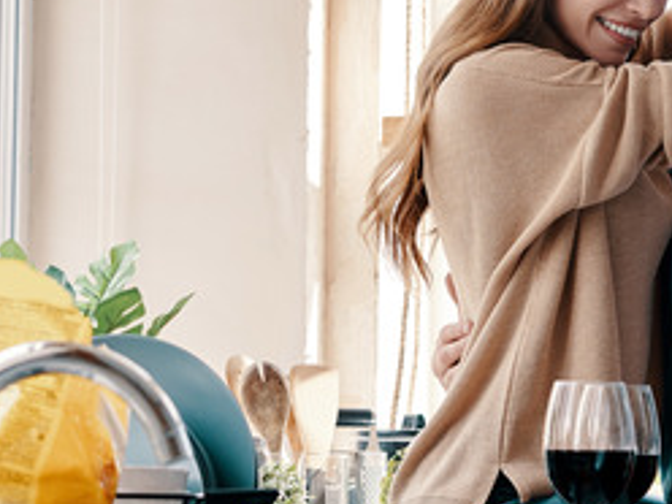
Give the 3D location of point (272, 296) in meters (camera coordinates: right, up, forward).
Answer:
(-0.10, -0.07, 3.06)

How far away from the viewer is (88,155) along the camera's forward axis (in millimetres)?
3112

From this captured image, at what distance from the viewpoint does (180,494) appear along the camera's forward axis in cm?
160

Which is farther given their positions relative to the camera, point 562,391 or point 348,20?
point 348,20

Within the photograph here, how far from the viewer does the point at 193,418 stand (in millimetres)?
1821

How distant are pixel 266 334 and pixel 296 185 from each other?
24 cm

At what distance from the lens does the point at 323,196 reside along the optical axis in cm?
323

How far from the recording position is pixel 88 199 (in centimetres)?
311

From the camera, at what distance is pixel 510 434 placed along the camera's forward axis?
1.92m

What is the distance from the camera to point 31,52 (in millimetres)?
3129

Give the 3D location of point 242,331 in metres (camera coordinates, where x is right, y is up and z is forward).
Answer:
(-0.14, -0.12, 3.04)

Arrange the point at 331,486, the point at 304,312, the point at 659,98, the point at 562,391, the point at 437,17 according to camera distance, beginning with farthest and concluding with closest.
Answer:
the point at 437,17
the point at 304,312
the point at 331,486
the point at 659,98
the point at 562,391

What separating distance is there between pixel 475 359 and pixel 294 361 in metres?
1.06

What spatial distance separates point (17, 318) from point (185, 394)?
422 millimetres

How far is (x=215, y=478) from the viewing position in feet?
5.97

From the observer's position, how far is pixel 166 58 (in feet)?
10.2

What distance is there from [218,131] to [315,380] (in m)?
0.72

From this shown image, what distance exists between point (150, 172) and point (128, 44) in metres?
0.20

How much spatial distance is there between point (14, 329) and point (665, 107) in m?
0.78

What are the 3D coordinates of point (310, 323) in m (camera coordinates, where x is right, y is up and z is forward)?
(-0.04, -0.11, 3.08)

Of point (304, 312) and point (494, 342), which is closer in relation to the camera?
point (494, 342)

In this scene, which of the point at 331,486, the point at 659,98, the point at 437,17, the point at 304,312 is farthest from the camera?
the point at 437,17
